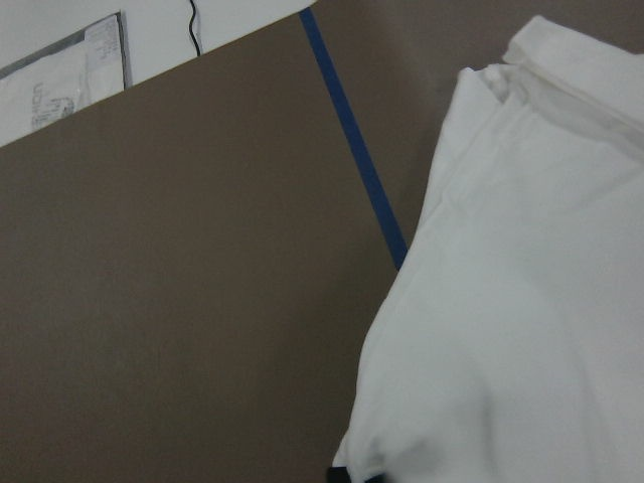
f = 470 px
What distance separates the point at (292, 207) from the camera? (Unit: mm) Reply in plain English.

Judging by eye, the point at (292, 207) is 306 mm from the camera.

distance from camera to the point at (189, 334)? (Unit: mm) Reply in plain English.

From where the picture was taken, the point at (189, 334) is about 287 mm away.

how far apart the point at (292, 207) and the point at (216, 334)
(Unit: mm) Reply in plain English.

The 3D distance between the point at (292, 207) and the point at (216, 334) comes to 93 mm.

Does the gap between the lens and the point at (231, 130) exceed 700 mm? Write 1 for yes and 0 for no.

0

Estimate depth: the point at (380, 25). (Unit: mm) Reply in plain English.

Along the camera's viewing axis, the point at (380, 25) is 350 mm out.

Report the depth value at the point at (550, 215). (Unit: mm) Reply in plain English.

The estimated depth of the point at (550, 215) from the camera is 253 mm.

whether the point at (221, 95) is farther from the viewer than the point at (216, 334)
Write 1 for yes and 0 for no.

1

